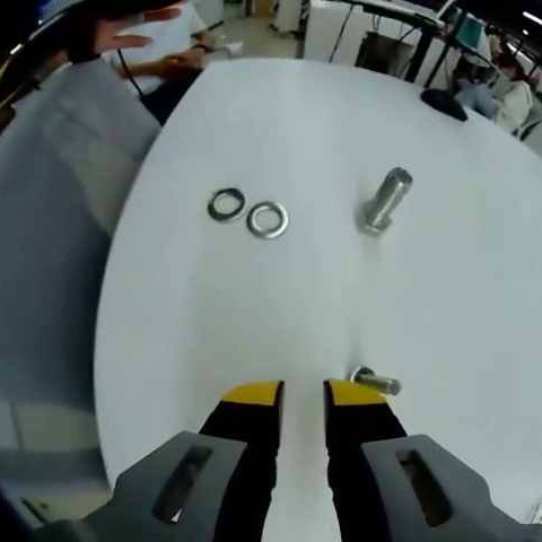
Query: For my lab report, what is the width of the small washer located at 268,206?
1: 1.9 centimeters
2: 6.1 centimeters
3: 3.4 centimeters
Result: 3
